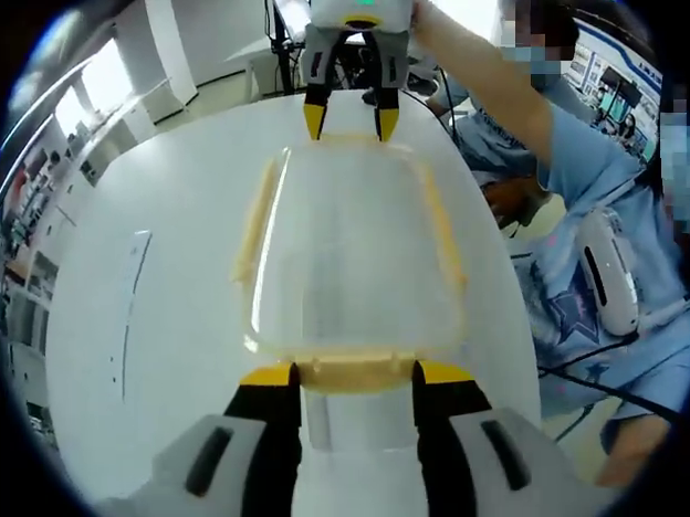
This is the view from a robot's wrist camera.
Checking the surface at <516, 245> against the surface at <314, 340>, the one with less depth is the surface at <314, 340>.
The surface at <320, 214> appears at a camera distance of 225 millimetres.
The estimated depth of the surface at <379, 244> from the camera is 205 millimetres.
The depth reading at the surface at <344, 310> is 177 millimetres.
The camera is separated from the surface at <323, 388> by 103 millimetres.
